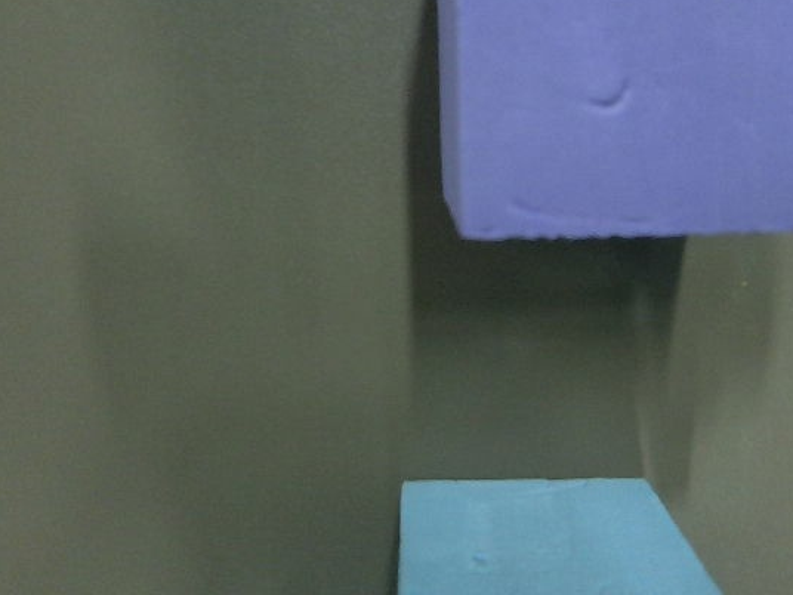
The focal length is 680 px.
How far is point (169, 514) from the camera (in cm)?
16.3
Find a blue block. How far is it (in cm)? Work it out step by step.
Position in the image: (543, 536)
Endpoints: (400, 536), (684, 536)
Size in pixels = 684 − 400 = 284 px
True size ≈ 6.0 cm
Distance = focal length × true size ÷ size in pixels = 680 × 6.0 ÷ 284 = 14.4 cm
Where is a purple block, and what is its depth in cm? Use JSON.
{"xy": [654, 55], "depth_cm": 9.7}
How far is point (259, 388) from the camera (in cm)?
16.0
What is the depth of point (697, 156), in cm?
9.9
